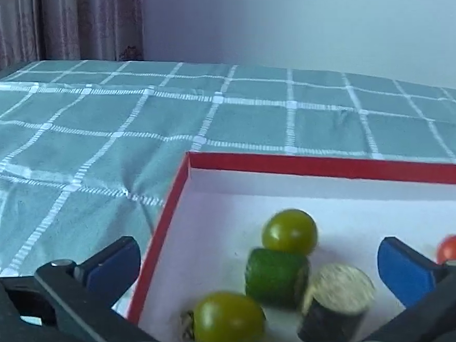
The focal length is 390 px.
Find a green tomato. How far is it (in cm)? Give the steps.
Pixel: (289, 231)
Opposite edges: (264, 226), (317, 235)
Apparent size = √((317 − 264)² + (235 − 226)²) = 54 px
Actual size ≈ 3.2 cm
Depth = focal length × actual size / apparent size = 390 × 3.2 / 54 = 23.1 cm
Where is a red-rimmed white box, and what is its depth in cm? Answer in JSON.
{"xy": [220, 203], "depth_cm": 29.1}
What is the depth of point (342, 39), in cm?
109.2
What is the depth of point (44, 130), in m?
0.381
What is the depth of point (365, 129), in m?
0.437
